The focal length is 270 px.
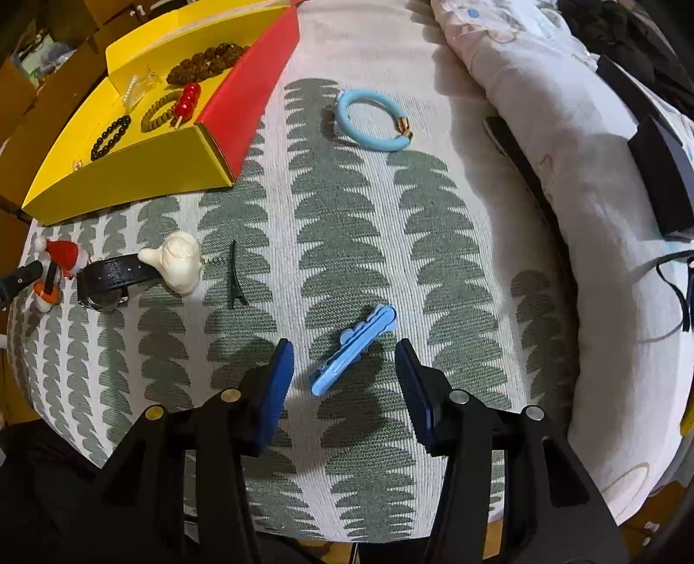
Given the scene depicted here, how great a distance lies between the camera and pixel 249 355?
0.141 metres

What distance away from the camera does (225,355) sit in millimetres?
142

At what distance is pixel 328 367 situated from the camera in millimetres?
125

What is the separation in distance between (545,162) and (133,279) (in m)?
0.271

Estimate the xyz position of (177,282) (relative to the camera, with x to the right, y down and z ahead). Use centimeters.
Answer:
(-8.9, 0.1, 12.5)

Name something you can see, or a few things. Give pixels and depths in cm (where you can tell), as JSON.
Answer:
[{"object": "thin dark pin", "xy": [234, 278], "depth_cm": 14.7}, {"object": "light blue hair clip", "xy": [354, 349], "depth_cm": 12.7}, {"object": "blue bangle", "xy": [373, 122]}, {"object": "rumpled duvet", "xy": [586, 174]}, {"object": "cream clip", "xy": [176, 260], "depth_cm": 12.2}]

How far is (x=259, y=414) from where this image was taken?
0.068 meters

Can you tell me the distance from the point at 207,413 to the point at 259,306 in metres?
0.085

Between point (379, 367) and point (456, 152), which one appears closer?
point (379, 367)

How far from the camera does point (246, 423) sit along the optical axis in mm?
64

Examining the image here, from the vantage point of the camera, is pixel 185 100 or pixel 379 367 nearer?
pixel 379 367

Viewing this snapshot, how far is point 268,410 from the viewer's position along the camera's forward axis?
0.238 ft

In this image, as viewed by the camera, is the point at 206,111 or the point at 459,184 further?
the point at 459,184

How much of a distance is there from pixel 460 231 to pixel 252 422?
0.499 ft

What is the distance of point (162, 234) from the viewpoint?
15.5cm

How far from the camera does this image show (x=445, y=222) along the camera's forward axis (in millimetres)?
157

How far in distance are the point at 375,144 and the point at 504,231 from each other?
106 millimetres

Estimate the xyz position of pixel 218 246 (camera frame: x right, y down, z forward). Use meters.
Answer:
(-0.076, -0.020, 0.152)
